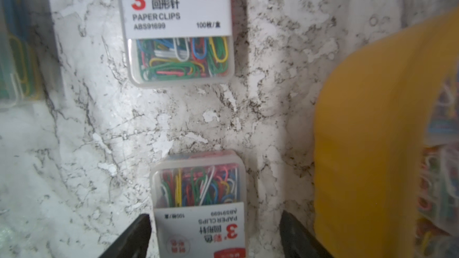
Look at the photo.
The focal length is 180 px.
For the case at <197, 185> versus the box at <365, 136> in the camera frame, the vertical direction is down.
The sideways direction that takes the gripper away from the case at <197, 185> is right.
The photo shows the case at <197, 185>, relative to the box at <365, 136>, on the left.
